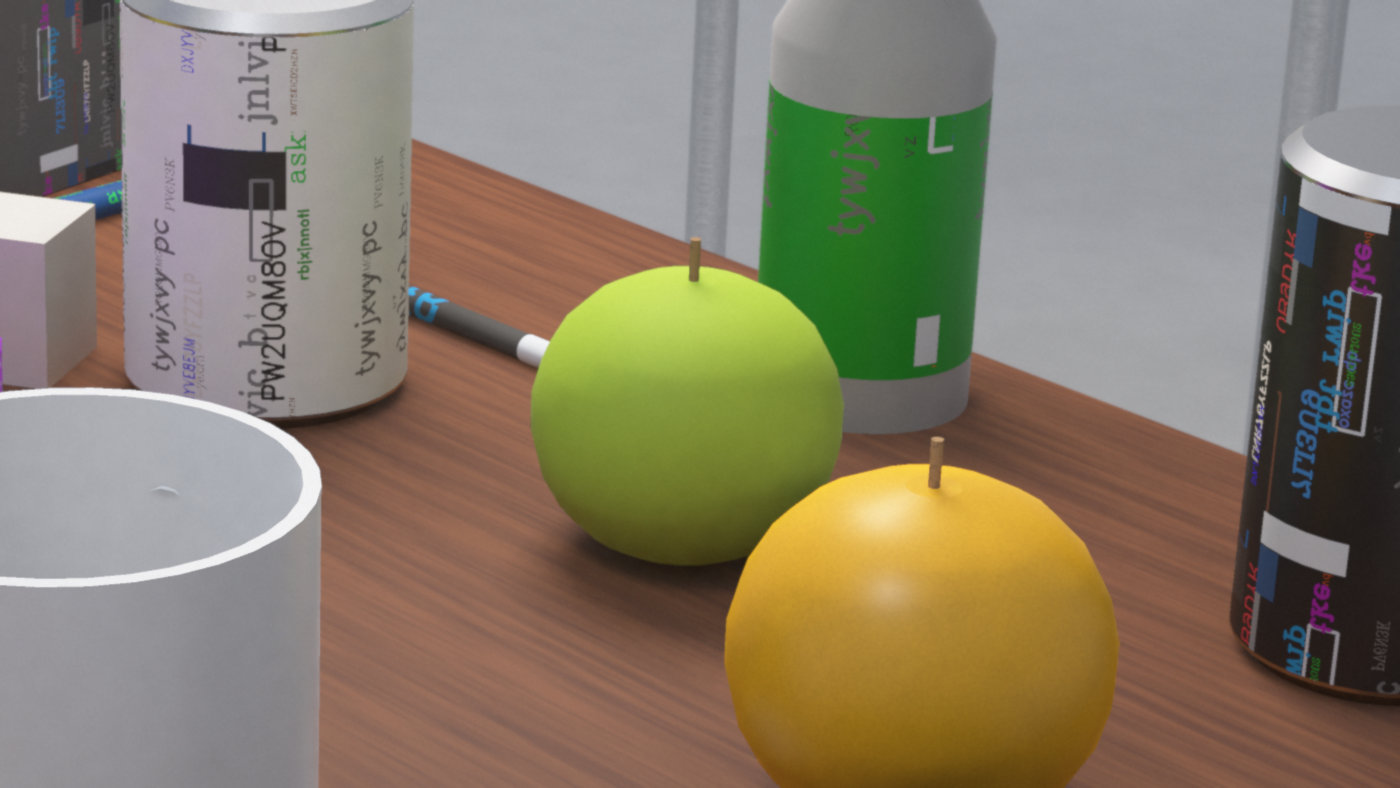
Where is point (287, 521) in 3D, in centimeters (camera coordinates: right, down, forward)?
(-6.9, 2.1, 60.3)

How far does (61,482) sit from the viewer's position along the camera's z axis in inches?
25.85

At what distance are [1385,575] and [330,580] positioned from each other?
0.792 feet

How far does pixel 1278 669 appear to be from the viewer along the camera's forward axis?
0.808 meters

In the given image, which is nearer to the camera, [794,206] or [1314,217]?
[1314,217]

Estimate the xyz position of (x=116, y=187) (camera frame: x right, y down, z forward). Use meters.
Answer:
(-0.173, -0.061, 1.067)

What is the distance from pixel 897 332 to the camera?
929 millimetres

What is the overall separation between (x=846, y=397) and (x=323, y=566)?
0.525 feet

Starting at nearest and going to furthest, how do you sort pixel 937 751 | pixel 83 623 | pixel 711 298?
pixel 83 623, pixel 937 751, pixel 711 298

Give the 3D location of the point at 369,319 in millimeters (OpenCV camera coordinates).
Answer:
(-84, -19, 921)

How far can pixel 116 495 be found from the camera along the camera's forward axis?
0.658m

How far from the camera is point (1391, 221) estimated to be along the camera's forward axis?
2.494 feet

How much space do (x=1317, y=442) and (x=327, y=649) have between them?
22.4 centimetres

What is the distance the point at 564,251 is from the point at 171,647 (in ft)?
1.588

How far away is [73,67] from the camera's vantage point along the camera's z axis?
3.541ft

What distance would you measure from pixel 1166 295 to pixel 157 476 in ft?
7.428

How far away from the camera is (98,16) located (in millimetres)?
1083

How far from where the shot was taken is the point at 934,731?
694 millimetres

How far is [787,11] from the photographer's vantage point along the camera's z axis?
92.2cm

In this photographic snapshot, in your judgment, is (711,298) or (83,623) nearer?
(83,623)

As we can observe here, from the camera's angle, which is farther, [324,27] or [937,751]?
[324,27]

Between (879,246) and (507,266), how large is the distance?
6.37 inches

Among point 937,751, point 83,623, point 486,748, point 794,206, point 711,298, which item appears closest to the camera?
point 83,623
